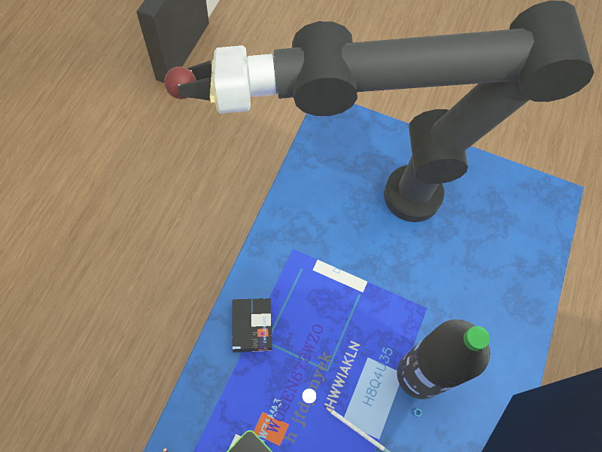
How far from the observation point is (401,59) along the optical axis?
0.772 meters

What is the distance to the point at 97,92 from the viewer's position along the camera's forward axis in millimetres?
2086

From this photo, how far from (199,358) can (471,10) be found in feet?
6.421

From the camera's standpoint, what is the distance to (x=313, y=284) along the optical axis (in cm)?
108.9

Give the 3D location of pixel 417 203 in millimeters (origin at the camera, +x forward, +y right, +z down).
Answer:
(1130, 233, -45)

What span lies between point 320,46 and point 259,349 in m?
0.533

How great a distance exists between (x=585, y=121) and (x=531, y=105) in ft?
0.692

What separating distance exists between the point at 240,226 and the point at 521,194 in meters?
0.978

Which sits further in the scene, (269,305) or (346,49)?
(269,305)

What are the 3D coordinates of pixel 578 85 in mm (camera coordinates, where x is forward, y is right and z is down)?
(766, 377, -191)

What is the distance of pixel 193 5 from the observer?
2038mm

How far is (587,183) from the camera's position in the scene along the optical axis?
2.039 meters

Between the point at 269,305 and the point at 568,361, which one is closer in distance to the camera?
the point at 269,305

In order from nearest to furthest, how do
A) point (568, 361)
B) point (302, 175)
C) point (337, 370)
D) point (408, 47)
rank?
point (408, 47), point (337, 370), point (302, 175), point (568, 361)

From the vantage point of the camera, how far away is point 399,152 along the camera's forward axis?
1.220m

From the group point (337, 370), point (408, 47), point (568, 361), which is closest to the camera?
point (408, 47)

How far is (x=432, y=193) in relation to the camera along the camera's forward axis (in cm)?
110.7

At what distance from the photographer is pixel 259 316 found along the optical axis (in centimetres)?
103.0

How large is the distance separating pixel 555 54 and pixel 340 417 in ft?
2.185

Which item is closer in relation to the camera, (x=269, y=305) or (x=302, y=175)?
(x=269, y=305)

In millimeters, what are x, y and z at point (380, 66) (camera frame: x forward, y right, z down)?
(777, 109, -219)

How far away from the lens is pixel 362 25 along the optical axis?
7.477 feet

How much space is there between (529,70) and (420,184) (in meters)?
0.348
